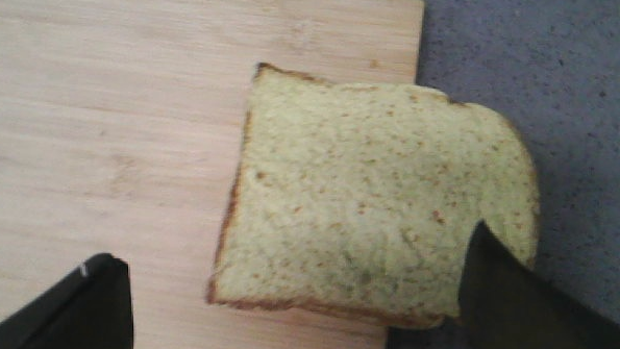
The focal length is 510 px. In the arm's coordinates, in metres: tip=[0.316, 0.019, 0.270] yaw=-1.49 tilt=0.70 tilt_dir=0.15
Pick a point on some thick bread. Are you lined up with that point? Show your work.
Thick bread: pixel (364, 189)
Going straight down, the gripper lands at: (313, 306)
Error right in the image: about 0.026 m
Error up in the image: about 0.053 m
Image right, in the arm's axes = (cos(yaw), sin(yaw)) = (cos(-1.49), sin(-1.49)) = (0.081, -0.997)
Image up, in the arm's axes = (-sin(yaw), cos(yaw)) = (0.997, 0.081)
Move = error right * image right + error up * image up = 0.026 * (0.081, -0.997) + 0.053 * (0.997, 0.081) = (0.055, -0.022) m
Target = tip + move = (0.316, 0.019) + (0.055, -0.022) = (0.371, -0.003) m
Length of the move = sqrt(0.055^2 + (-0.022)^2) = 0.059 m
Lined up (within 0.02 m)? 0.059 >= 0.02, so no
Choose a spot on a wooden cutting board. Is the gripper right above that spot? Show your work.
Wooden cutting board: pixel (102, 79)
Going straight down, the gripper lands at: (313, 306)
Error right in the image: about -0.111 m
Error up in the image: about 0.122 m
Image right, in the arm's axes = (cos(yaw), sin(yaw)) = (cos(-1.49), sin(-1.49)) = (0.081, -0.997)
Image up, in the arm's axes = (-sin(yaw), cos(yaw)) = (0.997, 0.081)
Move = error right * image right + error up * image up = -0.111 * (0.081, -0.997) + 0.122 * (0.997, 0.081) = (0.113, 0.121) m
Target = tip + move = (0.316, 0.019) + (0.113, 0.121) = (0.429, 0.140) m
Length of the move = sqrt(0.113^2 + 0.121^2) = 0.166 m
Lined up (within 0.02 m)? 0.166 >= 0.02, so no
